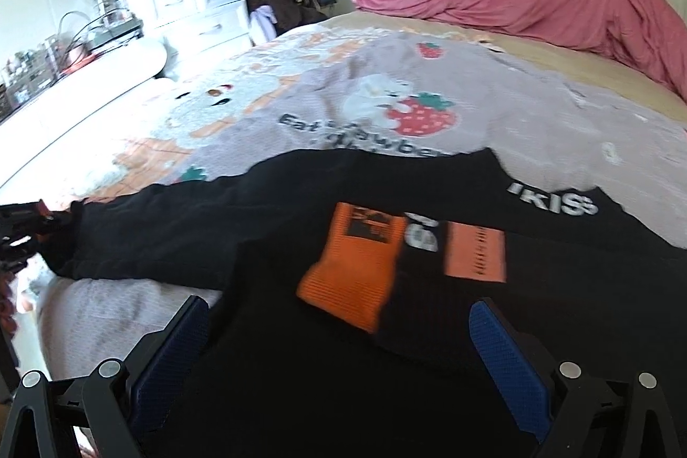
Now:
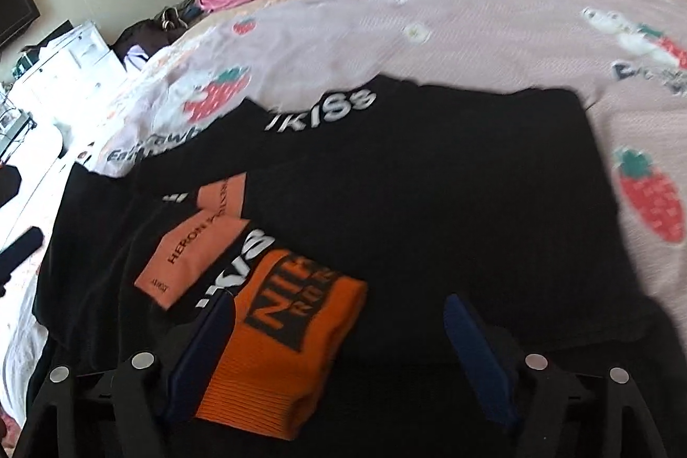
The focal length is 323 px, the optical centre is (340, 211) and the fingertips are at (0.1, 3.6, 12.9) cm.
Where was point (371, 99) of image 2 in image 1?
[594, 209]
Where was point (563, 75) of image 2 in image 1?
out of view
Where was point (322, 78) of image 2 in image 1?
[541, 159]
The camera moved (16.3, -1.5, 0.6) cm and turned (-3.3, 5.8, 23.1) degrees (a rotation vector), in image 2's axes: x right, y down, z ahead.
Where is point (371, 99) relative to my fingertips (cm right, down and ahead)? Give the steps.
In image 1: (594, 209)
Lens distortion: too large to triangulate
Depth by eye ≈ 23.9 cm
Right of the camera ≈ 2.4 cm
Down from the camera ≈ -8.7 cm
Offset = (right, down, depth) - fingertips = (2.4, -8.7, 23.9) - (0.1, 3.6, 12.9) = (2.3, -12.3, 11.0) cm
Would the fingertips close on that exact spot? no
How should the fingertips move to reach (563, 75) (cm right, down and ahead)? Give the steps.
In image 1: out of view, so can't triangulate
Depth by eye ≈ 20.2 cm
Right of the camera ≈ 18.5 cm
Down from the camera ≈ -11.3 cm
Offset = (right, down, depth) - fingertips = (18.5, -11.3, 20.2) - (0.1, 3.6, 12.9) = (18.4, -14.9, 7.3) cm
Would the fingertips close on that exact spot? no
